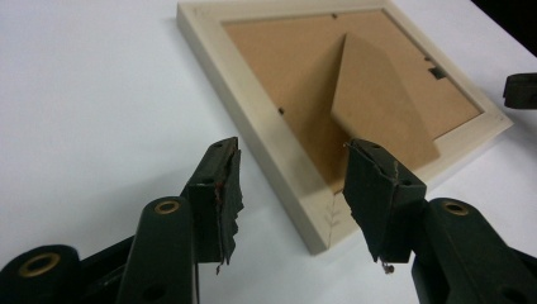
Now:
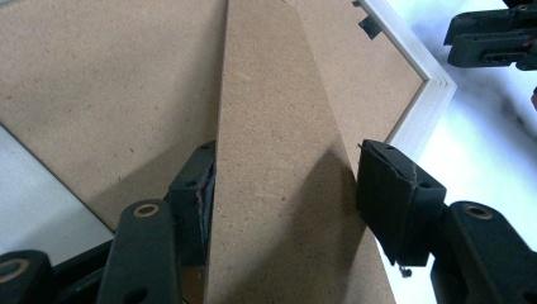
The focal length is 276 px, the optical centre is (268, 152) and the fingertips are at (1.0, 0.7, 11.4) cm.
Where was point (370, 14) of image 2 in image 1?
[437, 66]
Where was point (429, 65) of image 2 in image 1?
[486, 103]
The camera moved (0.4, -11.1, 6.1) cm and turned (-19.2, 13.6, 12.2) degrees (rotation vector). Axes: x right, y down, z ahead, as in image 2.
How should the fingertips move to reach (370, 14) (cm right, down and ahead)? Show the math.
Same point in image 1: (437, 66)
Lens distortion: small
Corrected for the turn = (437, 66) rotated by (19.2, -13.6, -12.2) degrees = (347, -67)
Parallax in y = -67 - 14 = -81 px
Pixels from centre = -67 - 152 = -219 px
Depth = (focal length · move down - pixels from centre · move ahead) / parallax = (276 · (-11.1) - (-219) · 6.1) / (-81) = (-3063.6 - (-1335.9)) / (-81) = -1727.7 / (-81) = 21.3 cm
Right of the camera = (x - centre x) · depth / focal length = (370 - 268) · 21.3 / 276 = 7.9 cm
Down from the camera = (y - centre y) · depth / focal length = (14 - 152) · 21.3 / 276 = -10.7 cm
Offset = (right, down, depth) - fingertips = (7.9, -10.7, 21.3) - (1.0, 0.7, 11.4) = (6.9, -11.4, 9.9) cm
Would closing now pinch that exact spot? no
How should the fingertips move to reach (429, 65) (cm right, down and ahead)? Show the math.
Same point in image 1: (486, 103)
Lens distortion: small
Corrected for the turn = (486, 103) rotated by (19.2, -13.6, -12.2) degrees = (393, -27)
Parallax in y = -27 - 65 = -92 px
Pixels from centre = -27 - 152 = -179 px
Depth = (focal length · move down - pixels from centre · move ahead) / parallax = (276 · (-11.1) - (-179) · 6.1) / (-92) = (-3063.6 - (-1091.9)) / (-92) = -1971.7 / (-92) = 21.4 cm
Right of the camera = (x - centre x) · depth / focal length = (429 - 268) · 21.4 / 276 = 12.5 cm
Down from the camera = (y - centre y) · depth / focal length = (65 - 152) · 21.4 / 276 = -6.7 cm
Offset = (right, down, depth) - fingertips = (12.5, -6.7, 21.4) - (1.0, 0.7, 11.4) = (11.5, -7.4, 10.0) cm
Would closing now pinch that exact spot? no
